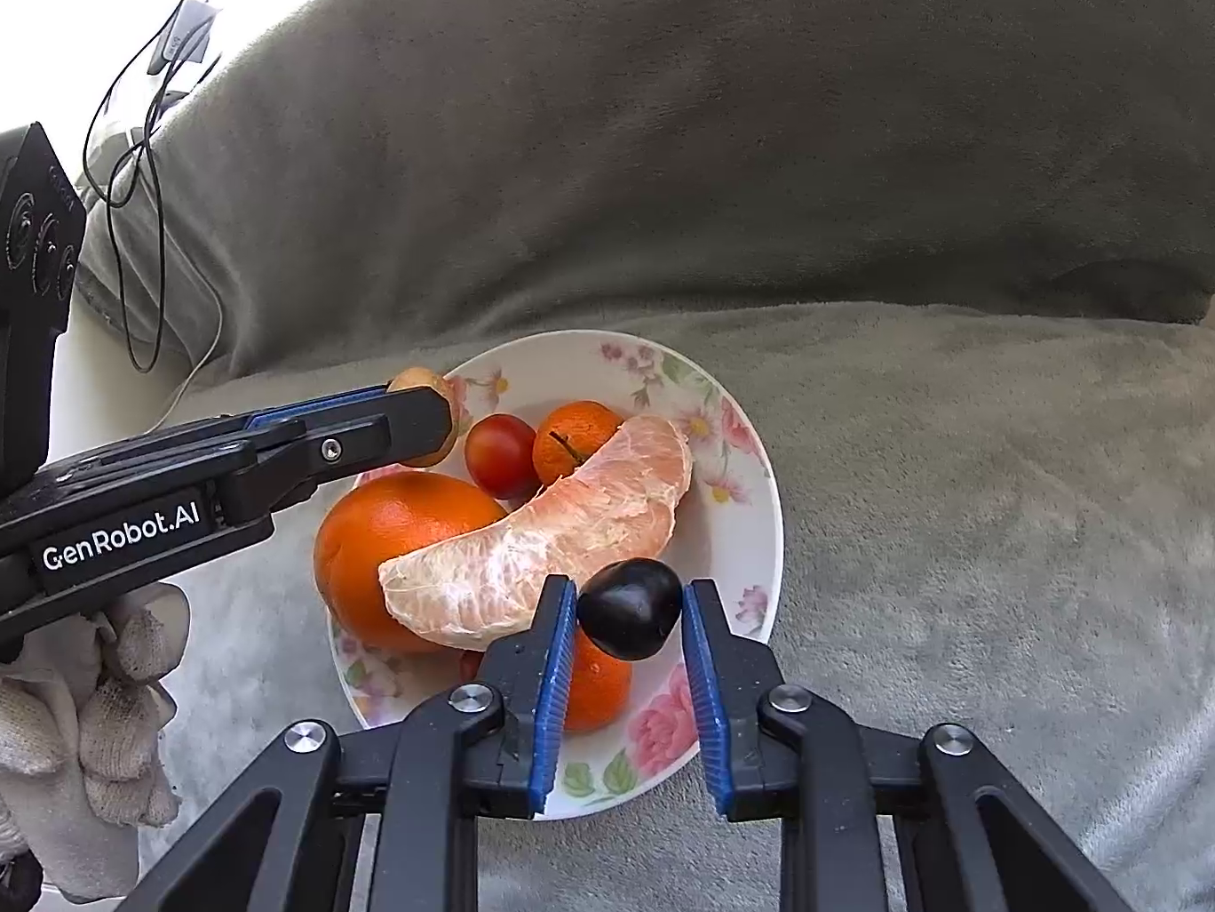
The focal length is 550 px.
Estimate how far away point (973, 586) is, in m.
0.153
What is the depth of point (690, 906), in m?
0.133
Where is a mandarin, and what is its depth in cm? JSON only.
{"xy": [570, 436], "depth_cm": 18.4}
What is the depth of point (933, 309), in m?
0.205
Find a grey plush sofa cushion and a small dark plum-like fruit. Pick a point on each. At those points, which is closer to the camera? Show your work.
Grey plush sofa cushion: pixel (1019, 516), depth ≈ 15.5 cm
Small dark plum-like fruit: pixel (630, 607), depth ≈ 11.0 cm
Depths: 11.0 < 15.5
Answer: small dark plum-like fruit
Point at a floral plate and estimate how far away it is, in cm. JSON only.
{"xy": [734, 428], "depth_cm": 17.4}
